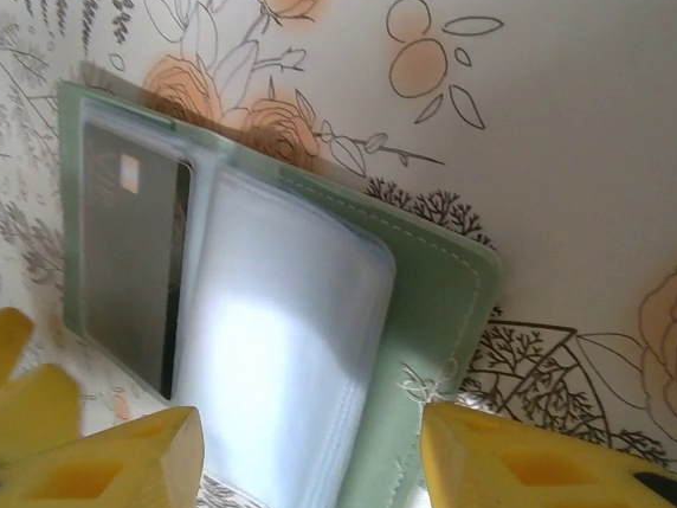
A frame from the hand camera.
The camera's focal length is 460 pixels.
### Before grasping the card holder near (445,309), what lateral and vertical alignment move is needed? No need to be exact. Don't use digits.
right three centimetres, up two centimetres

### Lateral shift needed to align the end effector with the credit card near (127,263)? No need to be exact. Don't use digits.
left six centimetres

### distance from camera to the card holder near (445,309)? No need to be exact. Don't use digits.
ten centimetres

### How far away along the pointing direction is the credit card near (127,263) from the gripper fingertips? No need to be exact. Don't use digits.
eight centimetres

